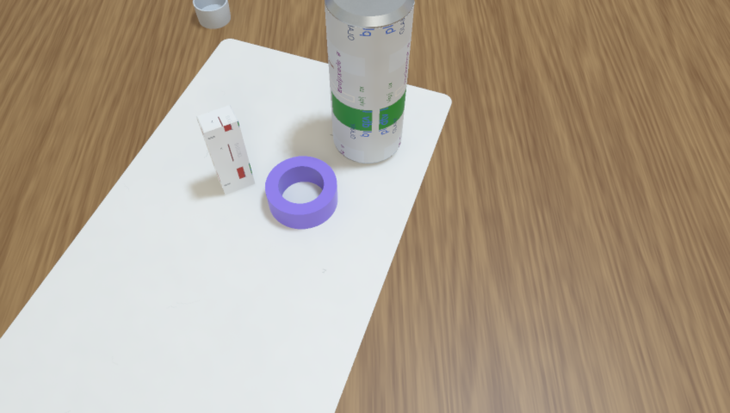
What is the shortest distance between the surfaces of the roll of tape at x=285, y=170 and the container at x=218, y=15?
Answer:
18.2 cm
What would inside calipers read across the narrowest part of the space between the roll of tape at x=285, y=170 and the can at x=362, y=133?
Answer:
2.2 cm
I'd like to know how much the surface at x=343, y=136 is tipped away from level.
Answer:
90 degrees
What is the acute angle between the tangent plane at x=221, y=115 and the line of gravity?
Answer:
90 degrees
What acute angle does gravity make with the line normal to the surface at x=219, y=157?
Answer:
90 degrees
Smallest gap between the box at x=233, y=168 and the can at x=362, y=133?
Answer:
6.7 cm
